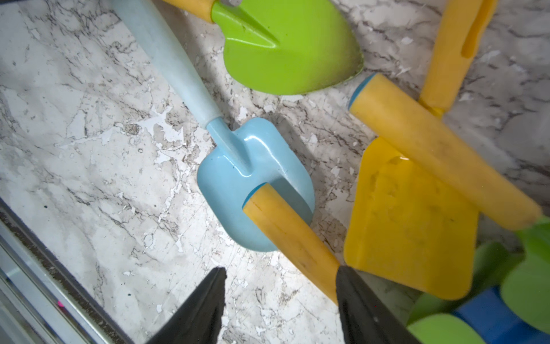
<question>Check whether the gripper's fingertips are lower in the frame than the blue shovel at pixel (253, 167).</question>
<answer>yes</answer>
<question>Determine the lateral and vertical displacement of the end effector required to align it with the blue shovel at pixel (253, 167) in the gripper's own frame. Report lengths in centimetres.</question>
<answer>left: 1.9 cm, up: 2.4 cm</answer>
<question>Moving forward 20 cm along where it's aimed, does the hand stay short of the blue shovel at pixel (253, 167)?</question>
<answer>no</answer>
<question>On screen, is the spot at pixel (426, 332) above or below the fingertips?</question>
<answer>below</answer>
